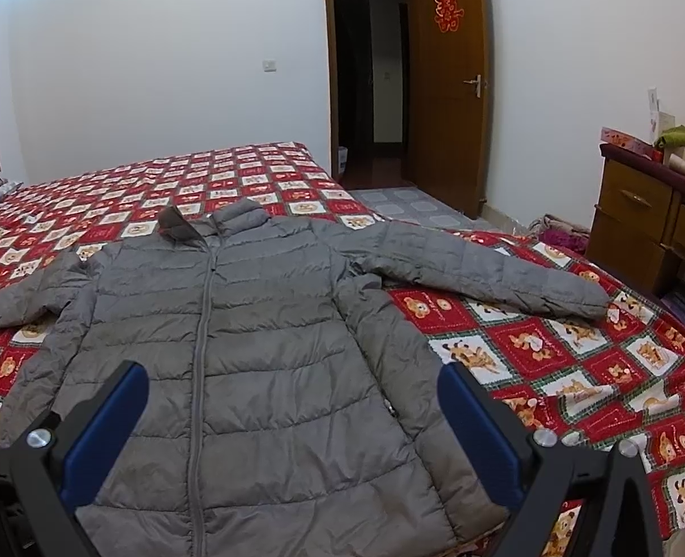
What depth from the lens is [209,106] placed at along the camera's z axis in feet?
6.614

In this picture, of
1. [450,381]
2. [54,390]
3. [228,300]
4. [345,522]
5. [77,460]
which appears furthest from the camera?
[228,300]

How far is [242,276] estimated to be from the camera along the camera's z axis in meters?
0.470

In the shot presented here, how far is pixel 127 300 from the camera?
1.350ft

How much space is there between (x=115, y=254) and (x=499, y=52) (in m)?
2.255

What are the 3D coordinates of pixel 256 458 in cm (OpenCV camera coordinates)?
(-6.5, 14.5, 24.8)

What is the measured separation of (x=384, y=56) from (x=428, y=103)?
1699 millimetres

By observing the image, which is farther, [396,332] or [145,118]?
[145,118]

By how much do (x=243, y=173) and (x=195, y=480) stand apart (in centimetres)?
95.0

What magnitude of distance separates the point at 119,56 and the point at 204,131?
84.4 cm

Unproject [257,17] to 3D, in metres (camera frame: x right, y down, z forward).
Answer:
(-0.501, -1.749, 1.809)

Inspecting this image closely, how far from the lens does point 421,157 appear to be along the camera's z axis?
2753 mm

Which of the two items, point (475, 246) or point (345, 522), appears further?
point (475, 246)

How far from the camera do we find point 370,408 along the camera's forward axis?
275mm

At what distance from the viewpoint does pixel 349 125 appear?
3775mm

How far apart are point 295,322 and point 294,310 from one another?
0.071ft

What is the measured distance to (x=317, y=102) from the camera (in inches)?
89.07

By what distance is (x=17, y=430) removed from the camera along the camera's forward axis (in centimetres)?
20.2

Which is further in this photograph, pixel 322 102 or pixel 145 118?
pixel 322 102

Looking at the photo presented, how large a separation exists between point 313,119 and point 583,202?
1853 mm

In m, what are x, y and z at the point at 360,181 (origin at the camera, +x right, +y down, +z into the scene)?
(0.170, -0.848, 2.998)

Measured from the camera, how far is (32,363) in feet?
0.887

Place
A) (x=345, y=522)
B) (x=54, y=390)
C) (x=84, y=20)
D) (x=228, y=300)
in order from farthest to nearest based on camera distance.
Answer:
(x=84, y=20)
(x=228, y=300)
(x=54, y=390)
(x=345, y=522)
